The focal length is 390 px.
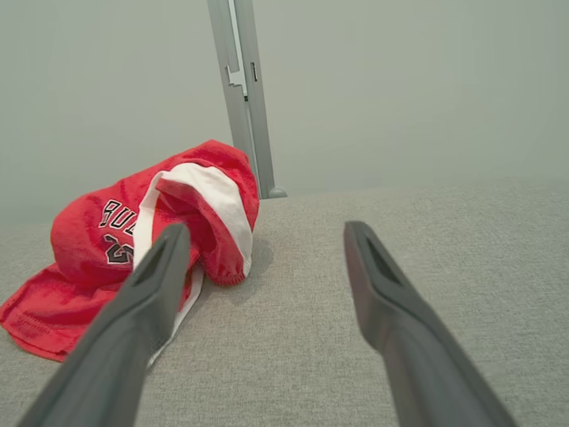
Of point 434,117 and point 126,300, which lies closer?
point 126,300

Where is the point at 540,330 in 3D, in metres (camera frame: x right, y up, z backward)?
(0.170, -0.078, -0.272)

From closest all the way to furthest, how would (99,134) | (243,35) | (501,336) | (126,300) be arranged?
(126,300)
(501,336)
(243,35)
(99,134)

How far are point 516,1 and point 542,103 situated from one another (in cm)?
19.6

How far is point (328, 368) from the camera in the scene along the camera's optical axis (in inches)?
10.14

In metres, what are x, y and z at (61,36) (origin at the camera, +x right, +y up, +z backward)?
(-0.412, 0.327, -0.676)

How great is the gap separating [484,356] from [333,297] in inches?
4.21

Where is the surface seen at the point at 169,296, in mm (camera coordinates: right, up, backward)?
(-26, -19, -88)

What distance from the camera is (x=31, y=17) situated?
25.90 inches

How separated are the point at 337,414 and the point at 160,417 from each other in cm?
10.7

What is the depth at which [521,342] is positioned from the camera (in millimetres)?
265

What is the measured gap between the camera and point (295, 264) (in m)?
0.357

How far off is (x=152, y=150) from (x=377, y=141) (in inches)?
17.89

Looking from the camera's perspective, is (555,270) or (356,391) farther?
(555,270)

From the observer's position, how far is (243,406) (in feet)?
0.783

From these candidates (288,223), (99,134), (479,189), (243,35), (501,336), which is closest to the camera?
(501,336)

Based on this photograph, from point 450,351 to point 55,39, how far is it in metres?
0.832

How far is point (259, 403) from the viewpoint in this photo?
24.0 centimetres

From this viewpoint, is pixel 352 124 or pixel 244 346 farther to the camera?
pixel 352 124

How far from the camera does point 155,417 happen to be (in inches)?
9.27

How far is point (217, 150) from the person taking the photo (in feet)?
1.090

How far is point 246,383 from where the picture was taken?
252 mm

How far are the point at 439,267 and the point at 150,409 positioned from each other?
24.8cm
